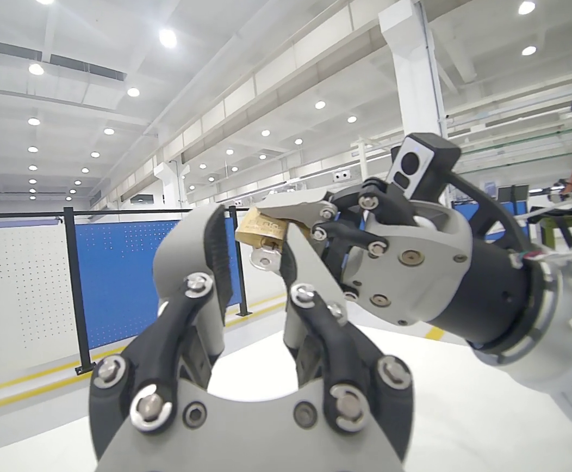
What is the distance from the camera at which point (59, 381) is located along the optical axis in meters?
1.431

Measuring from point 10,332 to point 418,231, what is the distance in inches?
87.46

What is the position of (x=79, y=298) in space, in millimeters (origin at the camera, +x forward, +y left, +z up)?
(1643, 1433, -439)

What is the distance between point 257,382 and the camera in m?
0.443

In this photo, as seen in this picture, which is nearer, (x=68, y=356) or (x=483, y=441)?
(x=483, y=441)

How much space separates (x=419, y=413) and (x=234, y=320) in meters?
2.293

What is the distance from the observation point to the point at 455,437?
312 millimetres

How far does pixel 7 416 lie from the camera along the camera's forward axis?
108.9cm

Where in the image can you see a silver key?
(262, 257)

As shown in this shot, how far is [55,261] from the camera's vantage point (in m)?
1.554

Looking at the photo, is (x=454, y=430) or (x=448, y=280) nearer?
(x=448, y=280)

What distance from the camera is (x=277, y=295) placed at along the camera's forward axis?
3.133 metres

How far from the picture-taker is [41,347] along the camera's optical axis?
146.8 centimetres

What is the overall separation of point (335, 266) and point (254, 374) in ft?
1.260

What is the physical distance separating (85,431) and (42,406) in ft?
4.914

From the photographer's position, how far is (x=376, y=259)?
0.490 feet

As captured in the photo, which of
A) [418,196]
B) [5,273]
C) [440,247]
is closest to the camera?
[440,247]

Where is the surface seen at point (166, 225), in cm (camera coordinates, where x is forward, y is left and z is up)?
(214.5, 103.0, 9.3)
